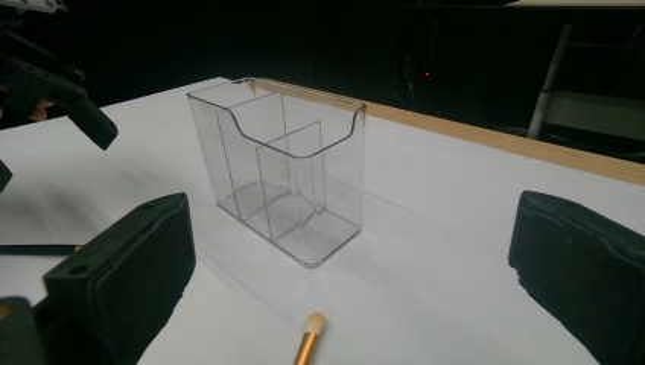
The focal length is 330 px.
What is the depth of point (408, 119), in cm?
50.8
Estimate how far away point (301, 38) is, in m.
1.612
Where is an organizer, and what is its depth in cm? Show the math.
Position in the image: (262, 120)
Endpoints: (276, 82), (276, 247)
Size in the image = 247 - 82 = 165 px
Real size ~ 12.9 cm
Distance from the camera = focal length * real size / size in the image = 330 * 12.9 / 165 = 25.8 cm
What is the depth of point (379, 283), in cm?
21.7
